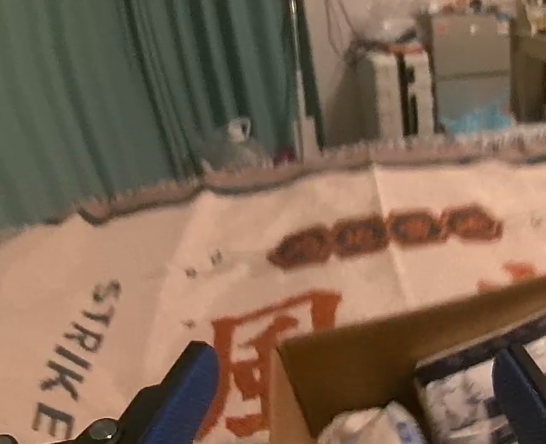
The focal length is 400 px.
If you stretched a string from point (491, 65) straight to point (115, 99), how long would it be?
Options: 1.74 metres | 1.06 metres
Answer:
1.74 metres
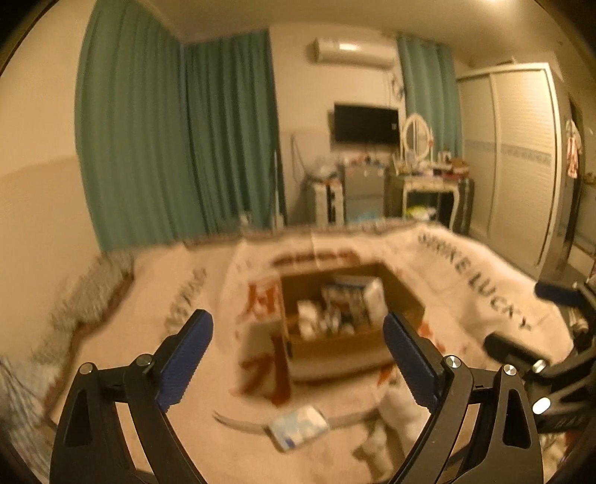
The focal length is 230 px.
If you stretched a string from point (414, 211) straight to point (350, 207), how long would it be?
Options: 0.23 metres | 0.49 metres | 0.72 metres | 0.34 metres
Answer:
0.72 metres
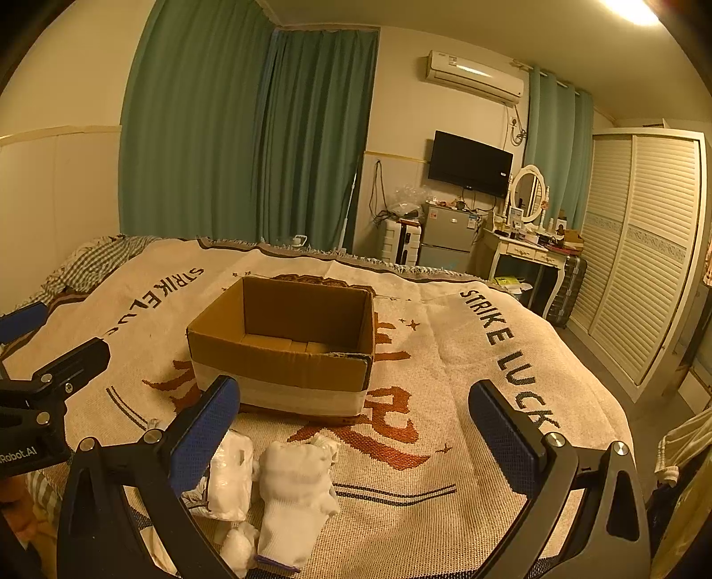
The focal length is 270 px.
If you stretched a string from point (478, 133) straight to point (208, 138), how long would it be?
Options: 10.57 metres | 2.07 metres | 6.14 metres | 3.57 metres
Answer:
2.07 metres
